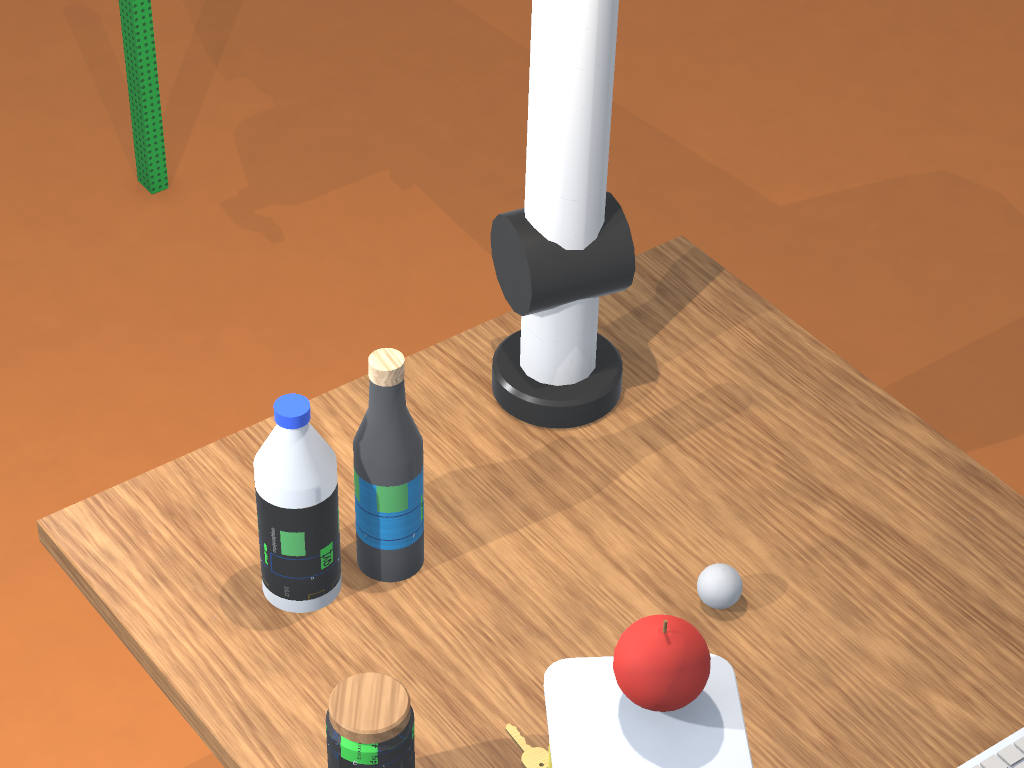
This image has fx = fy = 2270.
The jar seen at (x=370, y=723) vs pixel (x=577, y=489): is the first one farther from the camera? Answer yes or no.
Answer:
No
Determine the distance from the jar seen at (x=370, y=723) to the bottle seen at (x=297, y=511).
Answer:
About 0.24 m
How far is pixel (x=311, y=119) away from the ball seen at (x=719, y=586)?
Answer:
About 1.92 m
What depth would a depth sensor at the camera report for the bottle seen at (x=297, y=511)?
Answer:
About 1.90 m
Does pixel (x=498, y=259) or pixel (x=385, y=694) sit farther from the camera?
Answer:
Pixel (x=498, y=259)
How far back from the lens is pixel (x=399, y=493)?
Answer:
About 1.94 m
How far does the ball seen at (x=719, y=586) lie from the point of view of this shot?
Answer:
About 1.96 m
At what distance from the camera does pixel (x=311, y=119) appear?
Answer:
About 3.71 m
